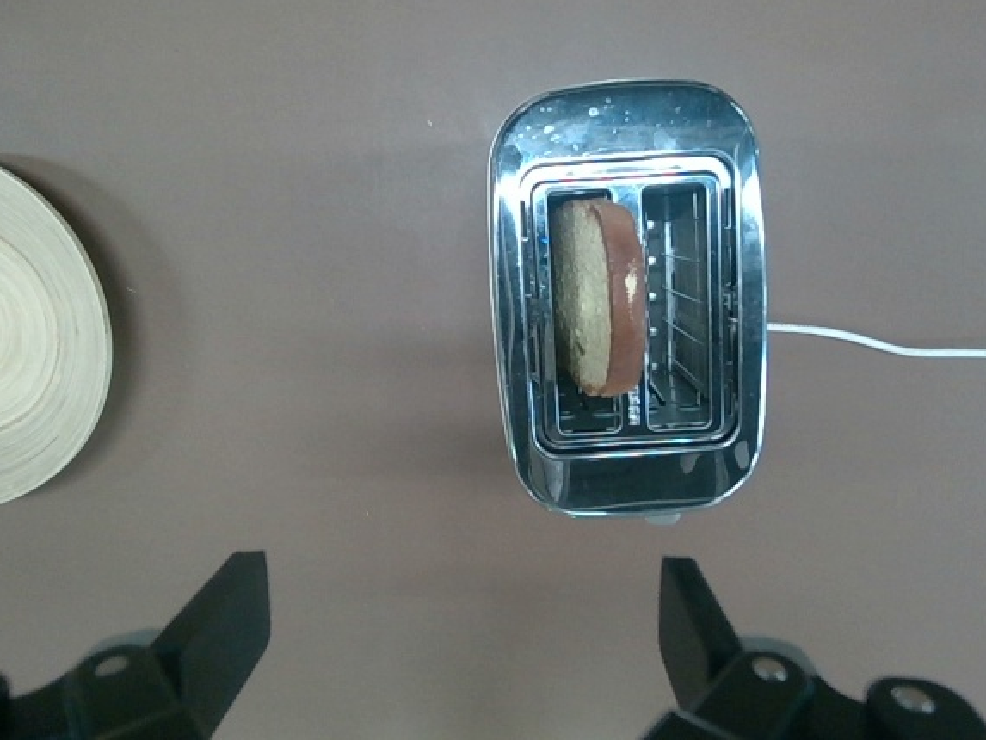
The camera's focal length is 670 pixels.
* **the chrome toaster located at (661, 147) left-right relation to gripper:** right
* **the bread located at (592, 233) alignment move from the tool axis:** right: 52 millimeters, then up: 88 millimeters
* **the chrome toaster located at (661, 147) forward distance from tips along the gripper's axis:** 213 millimeters
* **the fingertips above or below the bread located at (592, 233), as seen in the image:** below
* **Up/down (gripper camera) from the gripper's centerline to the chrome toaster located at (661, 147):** up
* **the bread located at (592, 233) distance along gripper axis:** 190 millimeters
